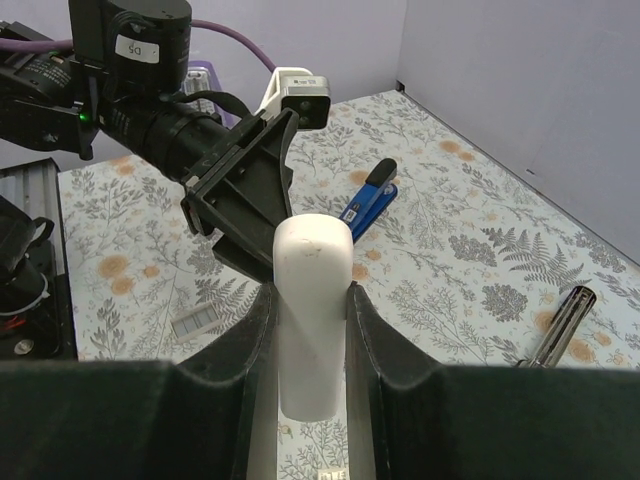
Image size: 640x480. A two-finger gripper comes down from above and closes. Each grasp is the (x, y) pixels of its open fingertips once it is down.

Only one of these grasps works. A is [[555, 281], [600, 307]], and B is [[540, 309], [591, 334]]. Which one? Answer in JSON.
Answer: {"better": "B", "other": "off_balance"}

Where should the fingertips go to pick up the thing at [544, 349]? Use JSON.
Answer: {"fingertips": [[540, 319], [577, 342]]}

